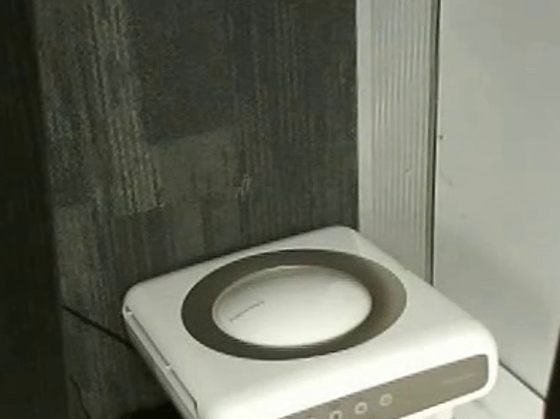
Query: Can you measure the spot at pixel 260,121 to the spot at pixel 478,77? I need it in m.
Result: about 0.375 metres
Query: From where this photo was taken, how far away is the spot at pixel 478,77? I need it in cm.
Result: about 189.7 centimetres
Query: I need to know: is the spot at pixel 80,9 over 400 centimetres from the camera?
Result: no
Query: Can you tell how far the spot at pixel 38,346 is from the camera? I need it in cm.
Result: about 57.6 centimetres
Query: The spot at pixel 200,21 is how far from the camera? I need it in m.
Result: about 1.787 metres
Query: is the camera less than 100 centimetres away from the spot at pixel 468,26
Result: no
